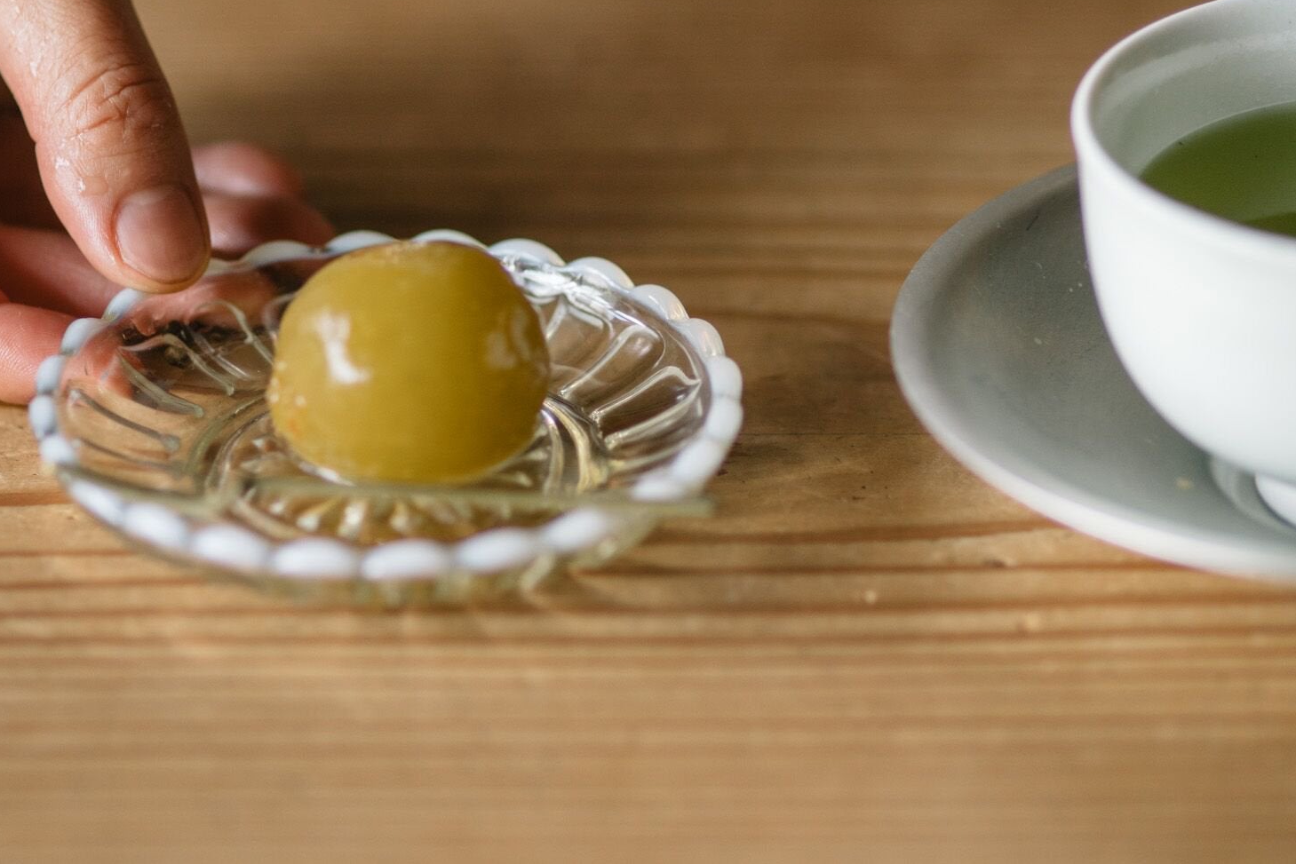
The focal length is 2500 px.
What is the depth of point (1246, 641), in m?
0.391
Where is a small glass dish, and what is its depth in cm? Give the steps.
Pixel: (384, 544)
Endpoints: (37, 438), (735, 432)
Size in the image = √((735 - 37)² + (438 - 432)²) = 698 px
Real size ≈ 11.8 cm
Depth = focal length · real size / size in the image = 2500 · 11.8 / 698 = 42.3 cm
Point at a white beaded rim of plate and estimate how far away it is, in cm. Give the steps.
Pixel: (405, 553)
Endpoints: (48, 468), (741, 425)
Size in the image = √((741 - 48)² + (468 - 425)²) = 694 px
Real size ≈ 10.6 cm
Depth = focal length · real size / size in the image = 2500 · 10.6 / 694 = 38.2 cm
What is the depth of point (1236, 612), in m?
0.397
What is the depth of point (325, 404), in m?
0.415
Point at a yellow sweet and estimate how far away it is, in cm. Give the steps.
Pixel: (407, 363)
Endpoints: (268, 381), (542, 349)
Size in the image = √((542 - 268)² + (381 - 349)²) = 276 px
Real size ≈ 4.6 cm
Depth = focal length · real size / size in the image = 2500 · 4.6 / 276 = 41.7 cm
